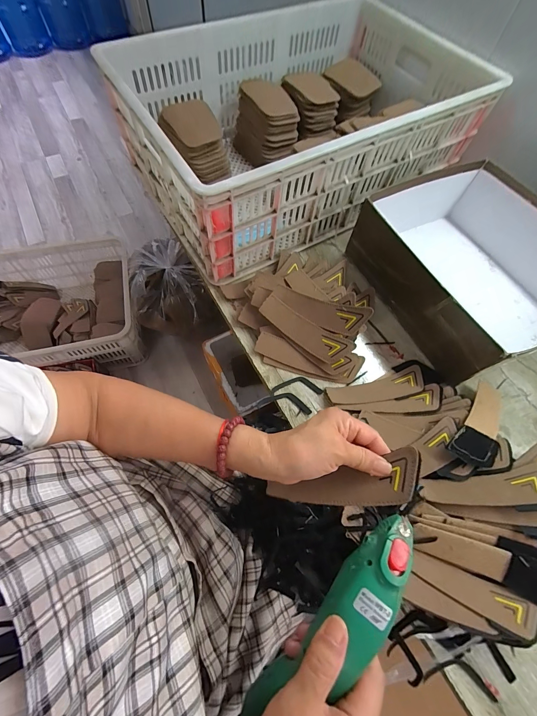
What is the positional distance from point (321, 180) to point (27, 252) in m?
1.155

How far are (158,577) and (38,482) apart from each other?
10.5 cm

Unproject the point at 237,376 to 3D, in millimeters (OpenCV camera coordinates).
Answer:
(-113, 67, 1011)

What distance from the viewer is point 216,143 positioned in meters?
0.587

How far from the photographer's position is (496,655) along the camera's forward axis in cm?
33.2

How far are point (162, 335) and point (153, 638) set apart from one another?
0.910 metres

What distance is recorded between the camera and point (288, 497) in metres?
0.303

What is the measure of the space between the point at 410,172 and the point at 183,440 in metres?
0.648

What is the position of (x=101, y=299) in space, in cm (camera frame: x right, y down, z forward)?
(-62.7, -21.5, 106.1)

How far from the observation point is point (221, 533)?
12.45 inches

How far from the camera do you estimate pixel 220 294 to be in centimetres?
52.9

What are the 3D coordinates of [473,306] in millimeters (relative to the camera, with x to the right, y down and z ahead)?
(373, -94, 558)

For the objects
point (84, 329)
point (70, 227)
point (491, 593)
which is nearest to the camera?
point (491, 593)

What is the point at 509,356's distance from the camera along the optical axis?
1.223 ft

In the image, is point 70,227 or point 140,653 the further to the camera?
point 70,227

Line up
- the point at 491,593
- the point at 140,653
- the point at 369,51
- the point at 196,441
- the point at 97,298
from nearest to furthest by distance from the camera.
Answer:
1. the point at 140,653
2. the point at 196,441
3. the point at 491,593
4. the point at 369,51
5. the point at 97,298

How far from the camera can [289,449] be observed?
0.261 meters

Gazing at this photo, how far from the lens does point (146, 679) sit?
0.171 meters

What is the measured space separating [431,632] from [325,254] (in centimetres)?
59.3

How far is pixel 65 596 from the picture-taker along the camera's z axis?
0.139m

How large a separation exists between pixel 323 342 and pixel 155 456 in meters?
0.281

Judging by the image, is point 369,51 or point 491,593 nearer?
point 491,593
